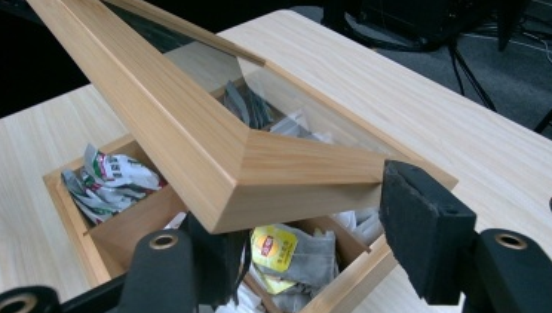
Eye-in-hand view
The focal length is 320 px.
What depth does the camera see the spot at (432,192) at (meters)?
approximately 0.074 m
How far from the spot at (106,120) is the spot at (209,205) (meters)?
approximately 0.423 m
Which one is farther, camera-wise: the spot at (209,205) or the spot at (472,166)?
the spot at (472,166)
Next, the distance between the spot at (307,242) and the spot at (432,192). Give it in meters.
approximately 0.165 m
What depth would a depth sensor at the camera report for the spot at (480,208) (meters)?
approximately 0.311 m
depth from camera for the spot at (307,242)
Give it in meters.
approximately 0.229 m
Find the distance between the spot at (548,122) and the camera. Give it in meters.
approximately 0.986 m
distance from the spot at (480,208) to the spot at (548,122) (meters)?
approximately 0.958 m
